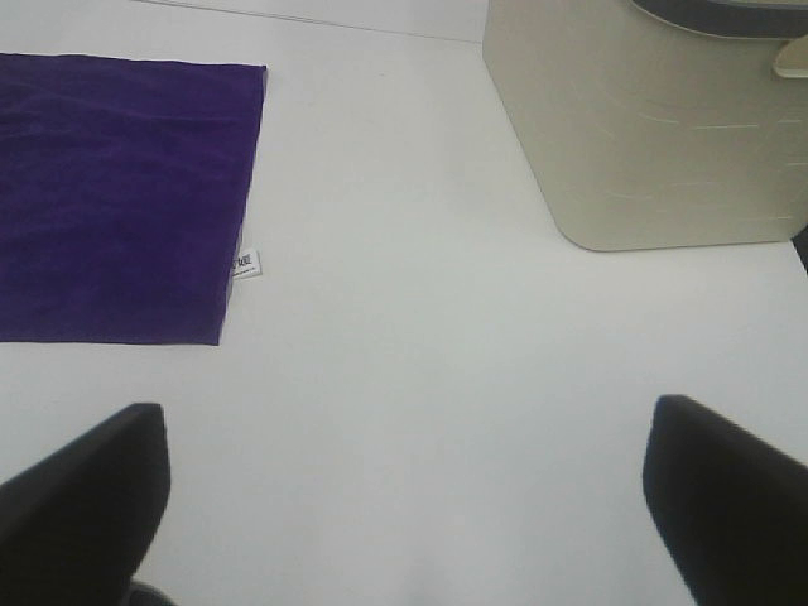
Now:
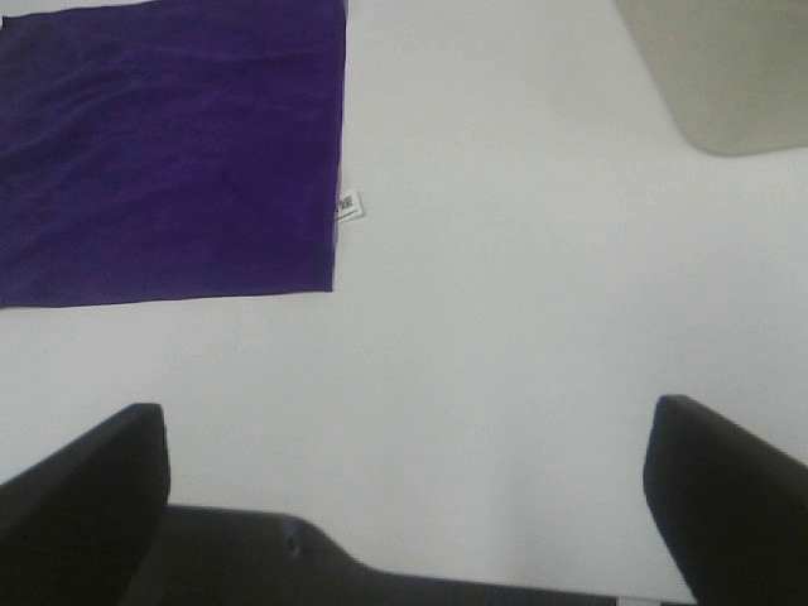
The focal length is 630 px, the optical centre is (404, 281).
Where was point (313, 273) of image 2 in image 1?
[200, 326]
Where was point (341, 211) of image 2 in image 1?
[238, 268]
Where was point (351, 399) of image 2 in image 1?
[224, 456]
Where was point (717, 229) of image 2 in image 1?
[588, 315]
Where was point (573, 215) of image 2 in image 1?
[462, 291]
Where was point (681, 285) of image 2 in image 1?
[555, 363]
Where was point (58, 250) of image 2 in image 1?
out of view
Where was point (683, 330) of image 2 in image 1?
[556, 403]
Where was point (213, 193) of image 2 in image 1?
[104, 240]
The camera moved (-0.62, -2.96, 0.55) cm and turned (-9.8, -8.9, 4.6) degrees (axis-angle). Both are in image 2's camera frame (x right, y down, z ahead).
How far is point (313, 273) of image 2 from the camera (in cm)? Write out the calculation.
Same point in image 1: (200, 326)
Lens distortion: small
Without the rotation = (200, 326) rotated by (9.8, 8.9, -4.6) degrees = (304, 230)
Shift in y = 230 − 273 = -43 px
Pixels from centre = 230 − 281 = -51 px
Depth = (focal length × move down − pixels from centre × move ahead) / shift = (630 × (-2.96) − (-51) × 0.55) / (-43) = (-1864.8 − (-28.05)) / (-43) = -1836.75 / (-43) = 42.7 cm
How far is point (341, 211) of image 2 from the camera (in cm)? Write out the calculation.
Same point in image 1: (238, 268)
Lens distortion: small
Without the rotation = (238, 268) rotated by (9.8, 8.9, -4.6) degrees = (333, 170)
Shift in y = 170 − 211 = -41 px
Pixels from centre = 170 − 281 = -111 px
Depth = (focal length × move down − pixels from centre × move ahead) / shift = (630 × (-2.96) − (-111) × 0.55) / (-41) = (-1864.8 − (-61.05)) / (-41) = -1803.75 / (-41) = 44.0 cm
